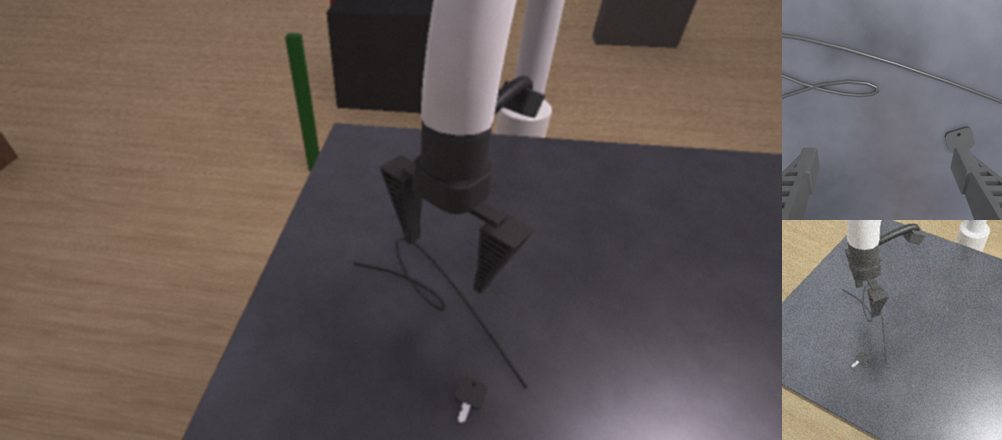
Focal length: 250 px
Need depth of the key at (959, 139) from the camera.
0.25 meters

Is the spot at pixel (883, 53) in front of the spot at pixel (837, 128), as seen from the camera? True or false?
true

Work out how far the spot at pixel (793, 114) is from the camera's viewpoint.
0.22 meters

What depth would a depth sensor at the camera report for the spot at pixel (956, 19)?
0.20 meters

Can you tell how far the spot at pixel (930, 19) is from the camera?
0.20 meters

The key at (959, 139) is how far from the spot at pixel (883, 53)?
0.12 meters

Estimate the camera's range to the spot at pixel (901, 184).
0.28 meters

